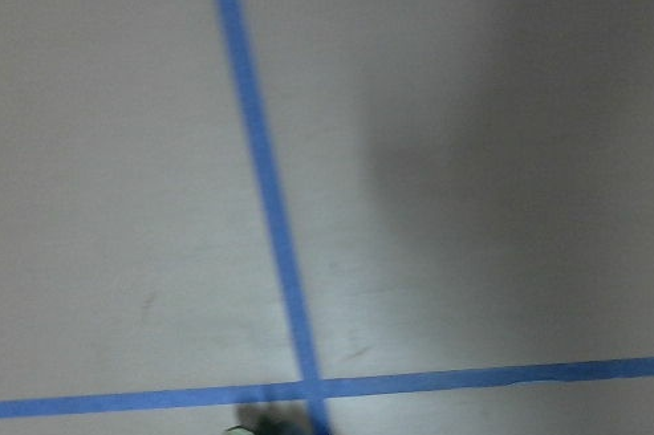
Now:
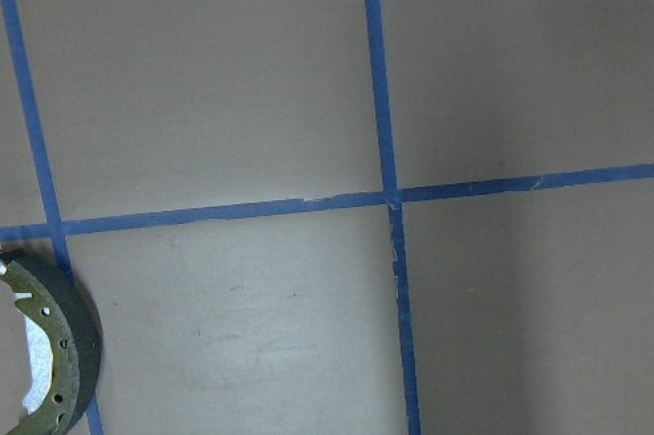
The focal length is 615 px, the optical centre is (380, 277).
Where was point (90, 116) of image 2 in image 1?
[373, 236]
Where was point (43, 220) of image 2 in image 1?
[295, 378]
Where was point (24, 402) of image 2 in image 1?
out of view
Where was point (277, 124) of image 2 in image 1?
out of view
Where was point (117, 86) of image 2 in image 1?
[416, 193]
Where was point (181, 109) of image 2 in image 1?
[512, 225]
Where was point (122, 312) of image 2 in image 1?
out of view
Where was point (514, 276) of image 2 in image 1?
out of view
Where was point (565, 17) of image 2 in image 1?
out of view
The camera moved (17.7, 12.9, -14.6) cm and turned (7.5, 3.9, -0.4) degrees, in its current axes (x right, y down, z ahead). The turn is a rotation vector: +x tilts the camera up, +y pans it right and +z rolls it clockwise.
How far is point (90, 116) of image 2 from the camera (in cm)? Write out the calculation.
In image 1: (373, 236)
Lens distortion: small
Without the rotation = (373, 236) rotated by (-7.5, -3.9, 0.4) degrees = (331, 316)
Shift in x = 331 - 90 = 241 px
Pixels from centre = 331 - 380 = -49 px
Depth = (focal length · move right - pixels from centre · move ahead) / shift = (615 · 17.7 - (-49) · (-14.6)) / 241 = (10885.5 - 715.4) / 241 = 10170.1 / 241 = 42.2 cm
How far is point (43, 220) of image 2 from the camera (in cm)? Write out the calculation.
In image 1: (295, 378)
Lens distortion: small
Without the rotation = (295, 378) rotated by (-7.5, -3.9, 0.4) degrees = (247, 464)
Shift in y = 464 - 220 = 244 px
Pixels from centre = 464 - 277 = 187 px
Depth = (focal length · move down - pixels from centre · move ahead) / shift = (615 · 12.9 - 187 · (-14.6)) / 244 = (7933.5 - (-2730.2)) / 244 = 10663.7 / 244 = 43.7 cm
